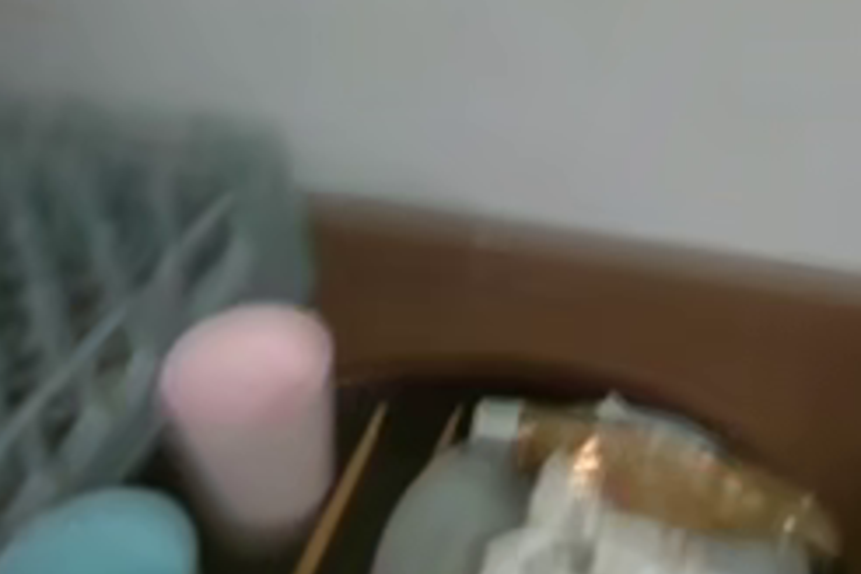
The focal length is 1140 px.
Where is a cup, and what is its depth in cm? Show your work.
Position in the image: (250, 358)
Endpoints: (243, 306), (249, 533)
Apparent size = √((249 − 243)² + (533 − 306)²) = 227 px
Actual size ≈ 10.7 cm
Depth = focal length × actual size / apparent size = 1140 × 10.7 / 227 = 53.7 cm
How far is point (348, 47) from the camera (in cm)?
72.5
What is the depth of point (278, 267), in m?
0.663
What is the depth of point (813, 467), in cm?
56.8
